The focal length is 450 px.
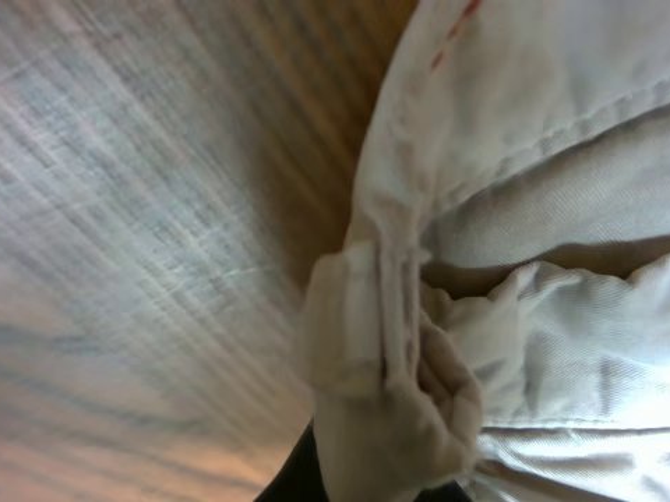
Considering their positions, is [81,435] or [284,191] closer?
[284,191]

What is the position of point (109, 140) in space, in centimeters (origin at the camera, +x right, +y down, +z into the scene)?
(-3.4, -1.7, 7.1)

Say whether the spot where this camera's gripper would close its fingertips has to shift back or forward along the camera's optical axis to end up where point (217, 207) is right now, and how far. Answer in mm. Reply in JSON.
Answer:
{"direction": "back", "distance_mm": 19}

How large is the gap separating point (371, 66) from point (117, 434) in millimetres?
97

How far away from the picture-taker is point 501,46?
0.063 m

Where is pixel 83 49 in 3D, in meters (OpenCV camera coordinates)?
(-0.035, -0.028, 0.064)

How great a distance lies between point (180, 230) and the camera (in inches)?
3.10

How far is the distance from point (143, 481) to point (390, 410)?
0.273 feet

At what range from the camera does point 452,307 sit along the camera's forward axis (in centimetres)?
8.4

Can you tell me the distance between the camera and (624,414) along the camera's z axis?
101 millimetres

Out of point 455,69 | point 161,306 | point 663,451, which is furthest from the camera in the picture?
point 663,451

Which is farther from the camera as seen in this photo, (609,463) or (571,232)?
(609,463)

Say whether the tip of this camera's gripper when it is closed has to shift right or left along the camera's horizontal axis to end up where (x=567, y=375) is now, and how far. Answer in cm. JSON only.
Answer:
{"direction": "right", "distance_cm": 4.4}

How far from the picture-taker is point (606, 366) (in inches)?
3.64

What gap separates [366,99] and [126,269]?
52 mm

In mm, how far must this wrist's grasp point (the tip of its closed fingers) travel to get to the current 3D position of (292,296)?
30

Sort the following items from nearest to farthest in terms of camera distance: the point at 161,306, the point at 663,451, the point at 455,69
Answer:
1. the point at 455,69
2. the point at 161,306
3. the point at 663,451

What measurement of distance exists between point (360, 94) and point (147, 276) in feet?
0.163

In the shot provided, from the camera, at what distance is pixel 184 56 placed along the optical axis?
64 millimetres

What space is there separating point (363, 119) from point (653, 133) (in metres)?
0.047

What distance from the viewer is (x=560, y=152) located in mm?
71

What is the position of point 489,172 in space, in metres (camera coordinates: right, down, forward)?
(0.026, -0.013, 0.073)

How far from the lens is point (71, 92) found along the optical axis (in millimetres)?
67

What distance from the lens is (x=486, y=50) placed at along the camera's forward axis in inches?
2.49

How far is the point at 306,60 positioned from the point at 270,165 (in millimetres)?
17

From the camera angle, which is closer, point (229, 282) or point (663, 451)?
point (229, 282)

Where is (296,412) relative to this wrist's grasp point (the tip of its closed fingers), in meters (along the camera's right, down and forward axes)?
(-0.014, 0.002, 0.007)
